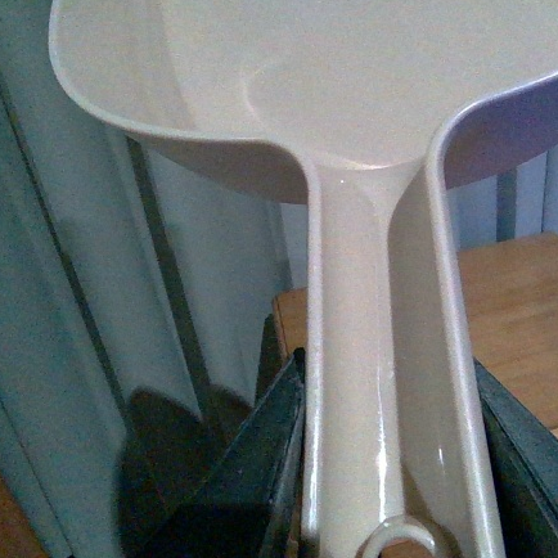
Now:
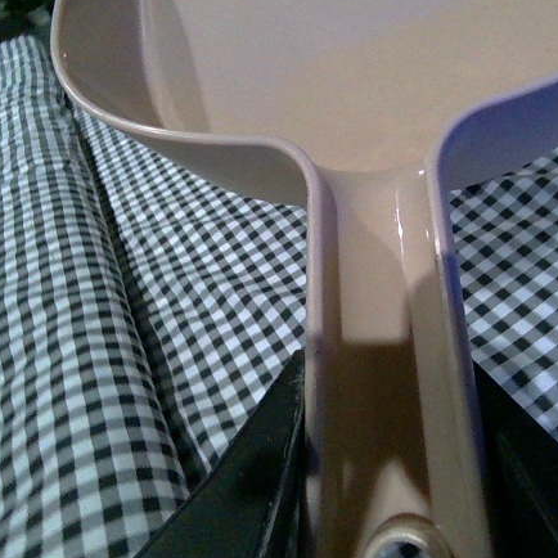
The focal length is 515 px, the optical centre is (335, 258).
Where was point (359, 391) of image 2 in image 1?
moved
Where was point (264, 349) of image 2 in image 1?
hidden
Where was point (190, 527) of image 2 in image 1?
on the gripper
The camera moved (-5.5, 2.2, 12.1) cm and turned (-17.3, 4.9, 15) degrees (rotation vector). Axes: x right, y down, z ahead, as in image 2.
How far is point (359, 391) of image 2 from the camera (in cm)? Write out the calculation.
Same point in image 1: it moved, so can't triangulate
Depth by eye: about 9.1 cm
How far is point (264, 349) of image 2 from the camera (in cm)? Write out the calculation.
Same point in image 1: hidden, so can't triangulate
Depth by eye: about 43.6 cm
